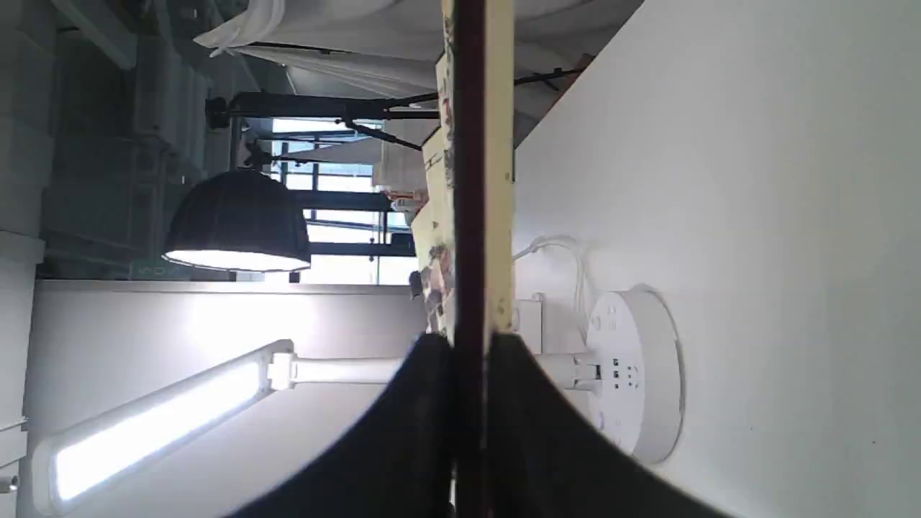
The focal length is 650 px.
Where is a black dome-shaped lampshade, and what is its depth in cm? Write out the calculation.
Position in the image: (238, 227)
Edge pixels: (173, 217), (305, 223)
Size in pixels = √((305 − 173)² + (223 − 217)²) = 132 px
Real size ≈ 67.8 cm
Distance from the camera = focal length × real size ÷ size in pixels = 650 × 67.8 ÷ 132 = 333.9 cm
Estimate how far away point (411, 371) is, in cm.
10.0
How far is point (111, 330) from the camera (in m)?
3.541
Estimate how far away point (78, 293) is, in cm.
356.4
